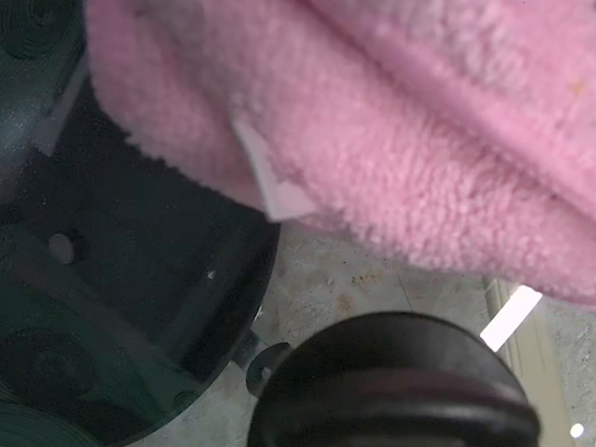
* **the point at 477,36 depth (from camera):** 64 mm
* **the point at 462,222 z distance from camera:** 84 mm
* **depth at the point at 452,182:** 81 mm
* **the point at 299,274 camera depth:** 382 mm
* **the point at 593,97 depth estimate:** 69 mm
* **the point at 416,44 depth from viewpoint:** 67 mm
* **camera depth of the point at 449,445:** 67 mm
